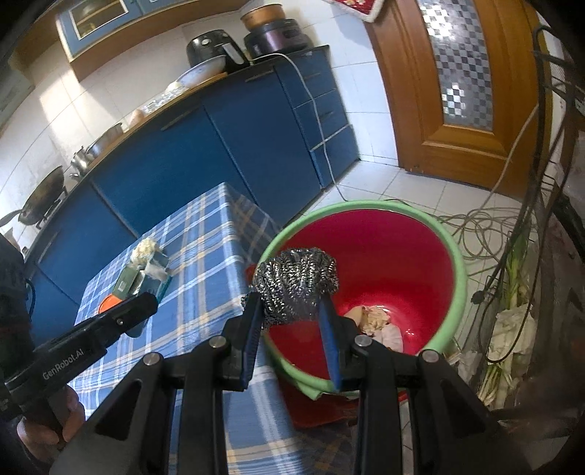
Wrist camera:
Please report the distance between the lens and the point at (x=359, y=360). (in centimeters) 6.9 cm
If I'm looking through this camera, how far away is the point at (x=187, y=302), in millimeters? 260 mm
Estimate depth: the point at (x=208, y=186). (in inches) 31.2 in
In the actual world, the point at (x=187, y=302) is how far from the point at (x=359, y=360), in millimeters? 249 mm
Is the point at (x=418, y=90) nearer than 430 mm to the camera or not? no
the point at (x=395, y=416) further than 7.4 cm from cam no
